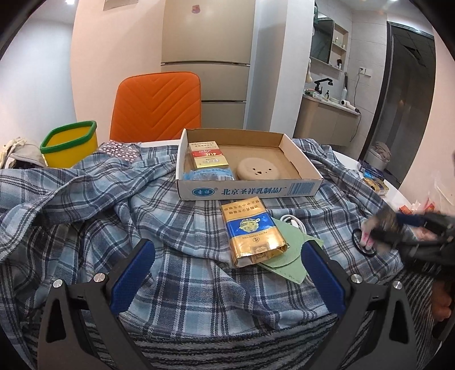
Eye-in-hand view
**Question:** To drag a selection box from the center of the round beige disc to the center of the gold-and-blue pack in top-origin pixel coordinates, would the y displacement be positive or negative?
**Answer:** positive

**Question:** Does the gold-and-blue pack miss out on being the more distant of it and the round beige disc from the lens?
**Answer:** yes

